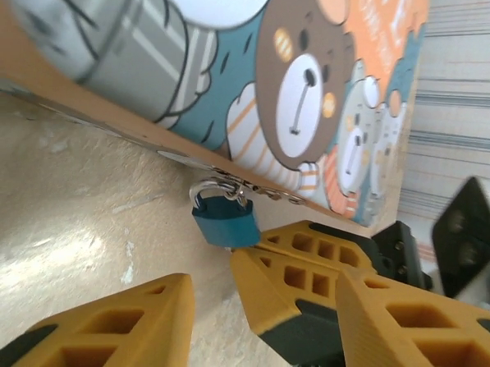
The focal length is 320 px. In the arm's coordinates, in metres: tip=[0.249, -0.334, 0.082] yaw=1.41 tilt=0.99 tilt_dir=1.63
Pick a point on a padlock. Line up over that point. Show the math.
Padlock: at (225, 218)
Going straight down, the gripper lands at: (124, 229)
Gap right in the picture ≈ 0.025 m
Gap up in the picture ≈ 0.004 m
Picture right, in the arm's axes = (cos(yaw), sin(yaw)) = (cos(1.41), sin(1.41)) = (0.160, 0.987)
Picture up, in the arm's axes = (-sin(yaw), cos(yaw)) = (-0.987, 0.160)
Move = gap right × picture right + gap up × picture up = 0.025 × (0.160, 0.987) + 0.004 × (-0.987, 0.160) = (0.000, 0.025) m
New position = tip + move = (0.249, -0.334) + (0.000, 0.025) = (0.249, -0.309) m
Length of the move = √(0.000² + 0.025²) = 0.025 m
Lined up before the move (within 0.02 m)? 0.025 ≥ 0.02, so no
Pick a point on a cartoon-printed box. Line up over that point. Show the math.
Cartoon-printed box: at (272, 79)
Going straight down, the gripper lands at: (124, 229)
Gap right in the picture ≈ -0.001 m
Gap up in the picture ≈ 0.059 m
Picture right, in the arm's axes = (cos(yaw), sin(yaw)) = (cos(1.41), sin(1.41)) = (0.160, 0.987)
Picture up, in the arm's axes = (-sin(yaw), cos(yaw)) = (-0.987, 0.160)
Move = gap right × picture right + gap up × picture up = -0.001 × (0.160, 0.987) + 0.059 × (-0.987, 0.160) = (-0.058, 0.008) m
New position = tip + move = (0.249, -0.334) + (-0.058, 0.008) = (0.191, -0.326) m
Length of the move = √((-0.058)² + 0.008²) = 0.059 m
Lined up before the move (within 0.02 m)? 0.059 ≥ 0.02, so no
